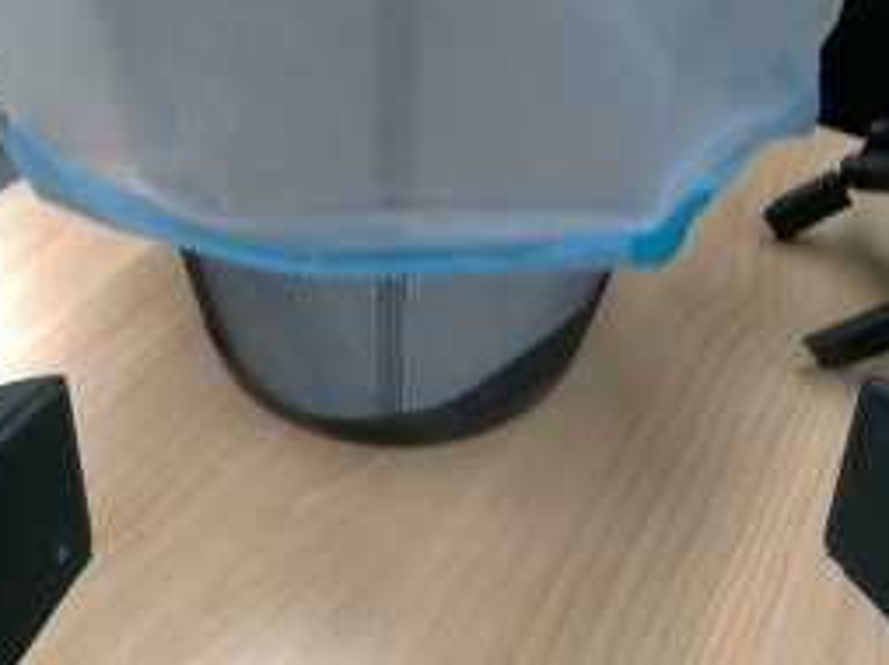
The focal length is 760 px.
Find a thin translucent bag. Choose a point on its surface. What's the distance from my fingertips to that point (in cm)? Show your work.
Where the fingertips would meet: at (478, 456), depth ≈ 11.2 cm
Thin translucent bag: at (341, 134), depth ≈ 18.7 cm
Ahead = object depth − fingertip depth = 18.7 − 11.2 = 7.5 cm
Right of the fingertips ≈ -2.7 cm
Down from the fingertips ≈ -7.5 cm
Straight-line distance = √(ahead² + right² + down²) = √(7.5² + (-2.7)² + (-7.5)²) = 10.9 cm
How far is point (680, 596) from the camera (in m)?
0.290
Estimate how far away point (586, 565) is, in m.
0.297
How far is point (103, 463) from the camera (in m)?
0.320
